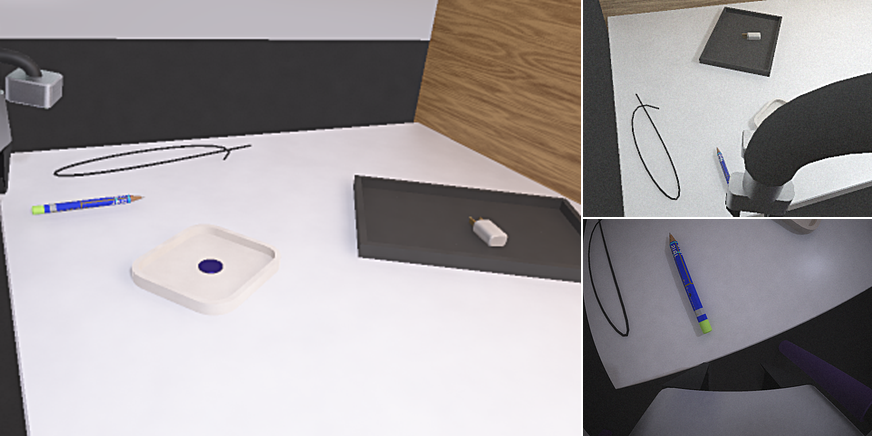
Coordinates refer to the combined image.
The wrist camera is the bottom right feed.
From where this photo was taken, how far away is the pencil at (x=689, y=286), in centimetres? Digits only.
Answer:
12.2
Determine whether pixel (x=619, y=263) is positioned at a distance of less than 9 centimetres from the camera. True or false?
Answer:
False
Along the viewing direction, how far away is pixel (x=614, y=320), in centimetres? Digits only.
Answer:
13.5
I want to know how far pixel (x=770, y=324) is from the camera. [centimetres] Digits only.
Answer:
13.7
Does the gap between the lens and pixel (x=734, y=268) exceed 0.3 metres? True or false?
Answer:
False
